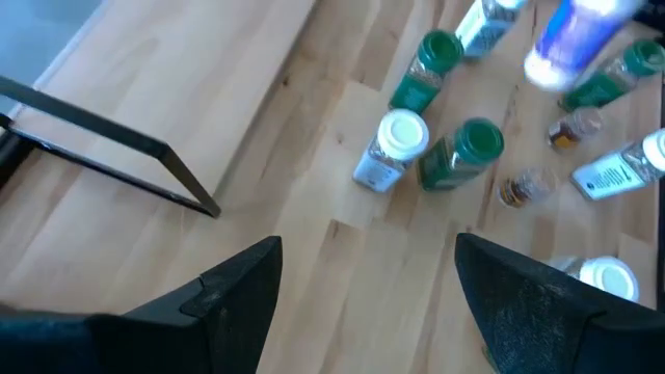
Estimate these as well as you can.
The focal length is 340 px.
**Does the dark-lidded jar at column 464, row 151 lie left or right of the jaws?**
right

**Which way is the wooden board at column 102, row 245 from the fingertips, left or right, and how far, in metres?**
0.242 to the left

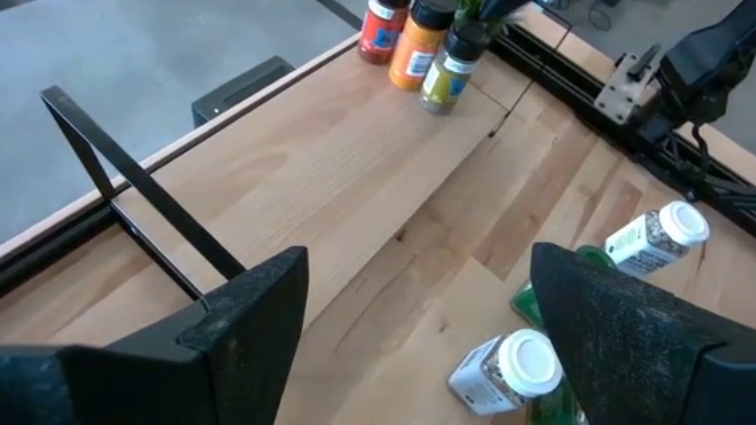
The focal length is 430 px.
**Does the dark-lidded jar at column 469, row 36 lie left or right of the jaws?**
right

